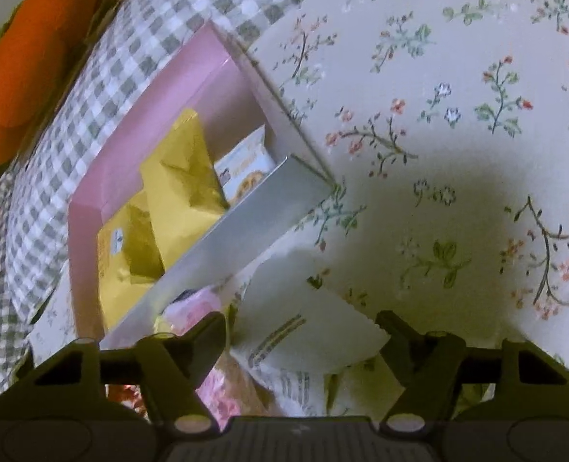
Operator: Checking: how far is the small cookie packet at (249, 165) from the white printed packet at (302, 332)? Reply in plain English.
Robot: It's about 5.1 inches.
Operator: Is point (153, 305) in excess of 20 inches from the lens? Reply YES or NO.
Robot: NO
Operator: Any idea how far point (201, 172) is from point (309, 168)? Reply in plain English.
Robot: It's about 3.7 inches.
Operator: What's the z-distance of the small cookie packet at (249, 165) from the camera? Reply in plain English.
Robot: Its depth is about 8.7 inches.
